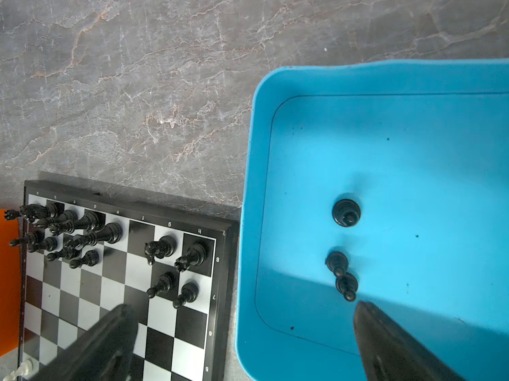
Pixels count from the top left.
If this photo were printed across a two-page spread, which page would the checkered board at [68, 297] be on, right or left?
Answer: Left.
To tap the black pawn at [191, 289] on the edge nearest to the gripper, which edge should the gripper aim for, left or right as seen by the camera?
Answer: Right.
